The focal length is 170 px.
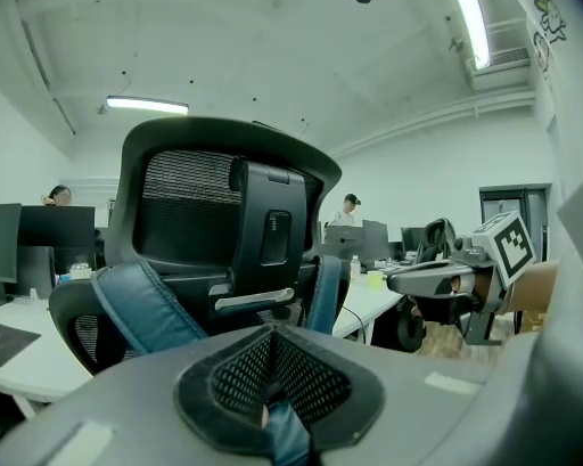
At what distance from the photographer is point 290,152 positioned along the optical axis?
0.572ft

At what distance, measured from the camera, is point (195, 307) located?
15.5 cm

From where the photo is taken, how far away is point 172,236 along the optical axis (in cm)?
16.8

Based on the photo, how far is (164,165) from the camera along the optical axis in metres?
0.146

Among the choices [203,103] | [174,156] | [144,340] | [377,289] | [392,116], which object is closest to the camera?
[144,340]

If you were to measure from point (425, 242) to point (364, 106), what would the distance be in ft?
10.179

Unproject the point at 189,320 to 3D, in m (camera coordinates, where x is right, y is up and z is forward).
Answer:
(-0.099, -0.086, 0.138)

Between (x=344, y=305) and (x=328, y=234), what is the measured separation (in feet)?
3.765

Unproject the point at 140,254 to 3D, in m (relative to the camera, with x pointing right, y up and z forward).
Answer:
(-0.176, -0.023, 0.156)

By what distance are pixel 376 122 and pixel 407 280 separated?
4.089 meters

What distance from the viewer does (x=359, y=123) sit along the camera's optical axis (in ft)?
10.395

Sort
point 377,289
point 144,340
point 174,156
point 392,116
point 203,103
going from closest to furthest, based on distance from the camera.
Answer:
point 144,340, point 174,156, point 377,289, point 203,103, point 392,116

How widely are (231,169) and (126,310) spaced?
0.175 meters

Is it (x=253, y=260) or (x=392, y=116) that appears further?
(x=392, y=116)

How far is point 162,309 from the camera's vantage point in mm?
124

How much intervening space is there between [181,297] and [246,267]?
0.082m

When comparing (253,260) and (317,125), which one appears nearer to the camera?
(253,260)

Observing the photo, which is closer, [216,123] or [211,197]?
[216,123]

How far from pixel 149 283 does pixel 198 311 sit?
60 millimetres

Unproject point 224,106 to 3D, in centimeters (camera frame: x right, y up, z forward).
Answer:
(-106.1, 216.1, 242.4)

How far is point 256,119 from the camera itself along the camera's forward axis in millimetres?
2875

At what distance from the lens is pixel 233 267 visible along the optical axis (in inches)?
5.65

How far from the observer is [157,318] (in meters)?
0.119
